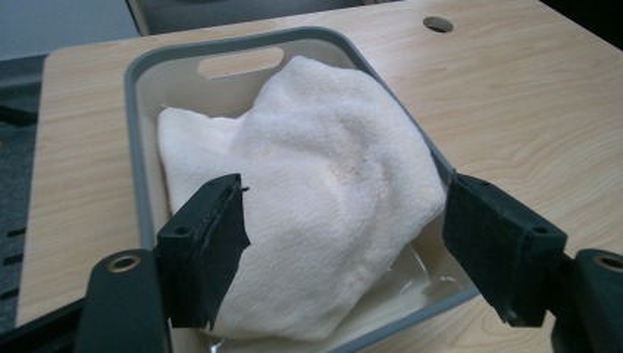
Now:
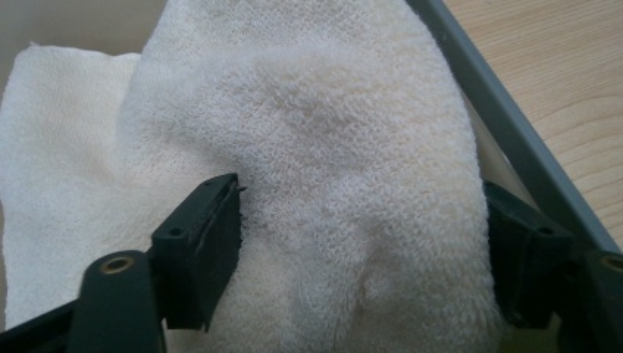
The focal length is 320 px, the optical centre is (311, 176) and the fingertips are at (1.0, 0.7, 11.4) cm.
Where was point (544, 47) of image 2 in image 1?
[456, 131]
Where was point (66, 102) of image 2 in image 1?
[195, 135]
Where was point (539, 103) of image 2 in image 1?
[455, 160]
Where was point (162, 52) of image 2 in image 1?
[270, 108]
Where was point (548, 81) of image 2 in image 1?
[458, 149]
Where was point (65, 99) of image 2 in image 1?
[194, 133]
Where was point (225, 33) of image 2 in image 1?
[306, 101]
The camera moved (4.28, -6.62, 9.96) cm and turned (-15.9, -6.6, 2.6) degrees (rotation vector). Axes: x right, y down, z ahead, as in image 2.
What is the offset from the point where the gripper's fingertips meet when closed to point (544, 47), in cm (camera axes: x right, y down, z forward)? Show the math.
In image 1: (456, 131)
Lens distortion: small
With the camera's turn undone = (456, 131) rotated by (15.9, 6.6, -2.6) degrees = (514, 19)
Disparity in x = 514 - 544 = -30 px
Pixels from centre = 514 - 311 = 203 px
Depth = (focal length × move right - pixels from centre × move ahead) / disparity = (320 × 4.28 - 203 × 9.96) / (-30) = (1369.6 - 2021.88) / (-30) = -652.28 / (-30) = 21.7 cm
Right of the camera ≈ 16.0 cm
Down from the camera ≈ -8.8 cm
From the fingertips = (right, down, depth) - fingertips = (16.0, -8.8, 21.7) - (1.0, 0.7, 11.4) = (15.0, -9.5, 10.3) cm
Between the fingers? no
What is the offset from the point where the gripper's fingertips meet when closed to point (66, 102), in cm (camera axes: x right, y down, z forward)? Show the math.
In image 1: (195, 135)
Lens distortion: small
With the camera's turn undone = (195, 135) rotated by (15.9, 6.6, -2.6) degrees = (225, 47)
Disparity in x = 225 - 66 = 159 px
Pixels from centre = 225 - 311 = -86 px
Depth = (focal length × move right - pixels from centre × move ahead) / disparity = (320 × 4.28 - (-86) × 9.96) / 159 = (1369.6 - (-856.56)) / 159 = 2226.16 / 159 = 14.0 cm
Right of the camera = (x - centre x) × depth / focal length = (66 - 311) × 14.0 / 320 = -10.7 cm
Down from the camera = (y - centre y) × depth / focal length = (102 - 176) × 14.0 / 320 = -3.2 cm
From the fingertips = (right, down, depth) - fingertips = (-10.7, -3.2, 14.0) - (1.0, 0.7, 11.4) = (-11.7, -3.9, 2.6) cm
Between the fingers? no
